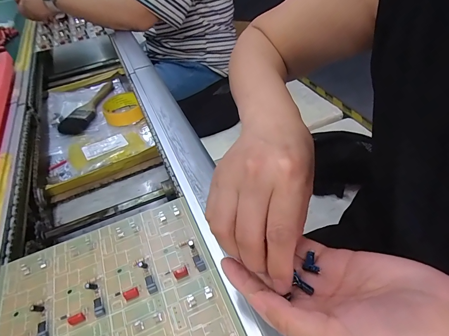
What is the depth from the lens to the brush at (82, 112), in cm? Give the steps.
Opposite edges: (60, 133), (113, 86)
True size parallel to the image plane ≈ 15.7 cm
Size in pixels = √((113 − 60)² + (133 − 86)²) = 71 px
Focal length ≈ 300 px
Distance = focal length × true size / size in pixels = 300 × 15.7 / 71 = 66.3 cm
